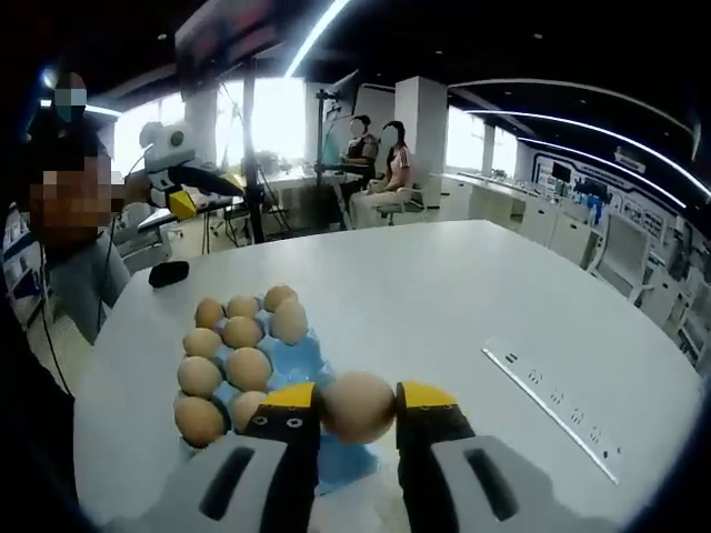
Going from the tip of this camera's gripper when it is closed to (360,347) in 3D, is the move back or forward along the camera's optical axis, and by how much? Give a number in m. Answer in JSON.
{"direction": "forward", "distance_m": 0.130}

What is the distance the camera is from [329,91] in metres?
1.391

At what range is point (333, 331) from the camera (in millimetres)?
279

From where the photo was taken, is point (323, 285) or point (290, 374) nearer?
point (290, 374)

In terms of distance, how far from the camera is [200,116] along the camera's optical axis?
8.619 feet

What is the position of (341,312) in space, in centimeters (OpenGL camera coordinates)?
(-2.3, -5.3, -31.2)

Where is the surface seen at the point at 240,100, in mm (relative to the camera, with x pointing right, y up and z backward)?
(-338, 493, -465)

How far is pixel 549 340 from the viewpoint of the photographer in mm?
249

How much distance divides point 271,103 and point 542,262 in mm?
4390

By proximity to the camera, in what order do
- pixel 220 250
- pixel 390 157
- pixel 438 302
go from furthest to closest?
pixel 220 250 → pixel 390 157 → pixel 438 302

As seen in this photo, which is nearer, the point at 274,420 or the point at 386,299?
the point at 274,420

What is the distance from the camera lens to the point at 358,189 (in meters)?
2.127

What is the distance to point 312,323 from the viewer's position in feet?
0.952

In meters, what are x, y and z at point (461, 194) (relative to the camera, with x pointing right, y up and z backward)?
(1.309, 0.998, -2.660)

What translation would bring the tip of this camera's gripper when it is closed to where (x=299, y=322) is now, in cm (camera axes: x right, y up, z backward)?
(-7.0, 0.7, -9.3)

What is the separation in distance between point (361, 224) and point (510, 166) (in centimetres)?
614.5

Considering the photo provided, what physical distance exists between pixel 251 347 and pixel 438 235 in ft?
1.780

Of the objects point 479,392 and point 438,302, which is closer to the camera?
point 479,392

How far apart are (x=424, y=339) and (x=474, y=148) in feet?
20.427

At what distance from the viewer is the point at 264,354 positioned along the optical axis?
0.628ft

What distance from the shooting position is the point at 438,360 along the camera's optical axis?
23.9cm

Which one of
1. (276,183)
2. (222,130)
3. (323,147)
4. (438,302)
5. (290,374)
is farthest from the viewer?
(222,130)

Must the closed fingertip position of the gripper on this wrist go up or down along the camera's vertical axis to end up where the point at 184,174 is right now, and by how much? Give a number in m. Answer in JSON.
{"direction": "up", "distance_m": 0.191}

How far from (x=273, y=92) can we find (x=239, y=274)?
4.275 meters

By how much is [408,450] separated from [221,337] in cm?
21.6

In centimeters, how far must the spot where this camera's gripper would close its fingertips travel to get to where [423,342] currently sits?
15.5

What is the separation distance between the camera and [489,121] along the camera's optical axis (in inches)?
180.69
